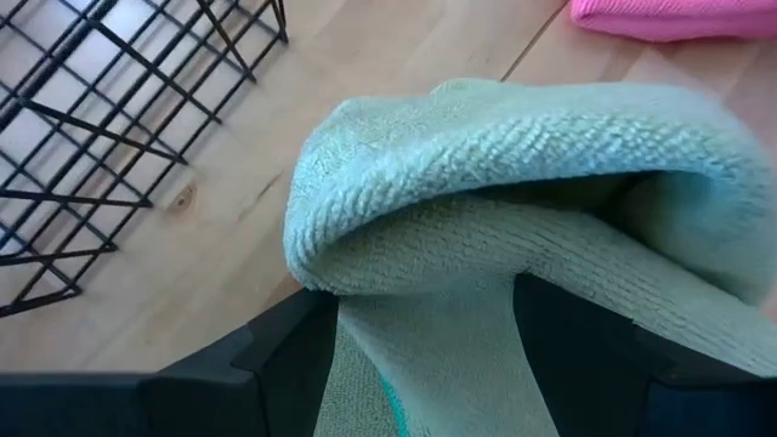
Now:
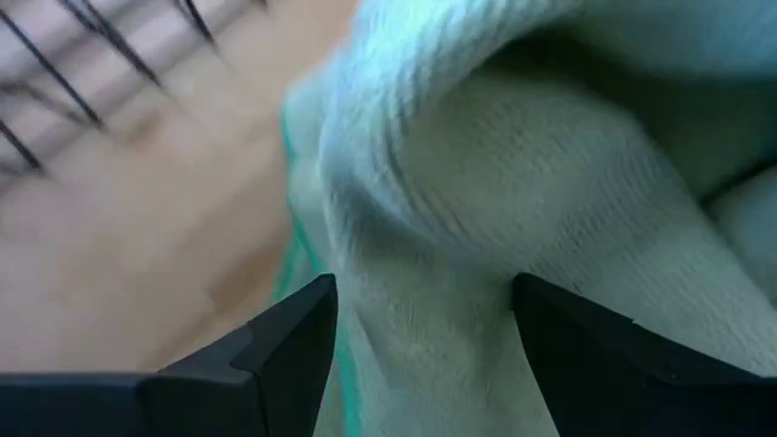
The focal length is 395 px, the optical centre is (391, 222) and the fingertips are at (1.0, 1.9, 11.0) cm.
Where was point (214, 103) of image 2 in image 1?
[230, 169]
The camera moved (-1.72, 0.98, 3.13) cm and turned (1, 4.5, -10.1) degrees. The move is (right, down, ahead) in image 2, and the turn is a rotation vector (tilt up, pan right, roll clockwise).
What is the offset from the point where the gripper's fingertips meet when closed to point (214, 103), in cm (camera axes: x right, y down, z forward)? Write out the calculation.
Match in image 1: (230, 169)
Lens distortion: small
Corrected for the turn = (230, 169) rotated by (-1, -4.5, 10.1) degrees = (205, 143)
Parallax in y = 143 − 103 = 40 px
Pixels from centre = 143 − 222 = -79 px
Depth = (focal length × move down − pixels from centre × move ahead) / parallax = (395 × 0.98 − (-79) × 3.13) / 40 = (387.1 − (-247.27)) / 40 = 634.37 / 40 = 15.9 cm
Right of the camera = (x − centre x) × depth / focal length = (214 − 391) × 15.9 / 395 = -7.1 cm
Down from the camera = (y − centre y) × depth / focal length = (103 − 222) × 15.9 / 395 = -4.8 cm
From the fingertips = (right, down, depth) − fingertips = (-7.1, -4.8, 15.9) − (1.0, 1.9, 11.0) = (-8.1, -6.7, 4.9) cm
Between the fingers? no
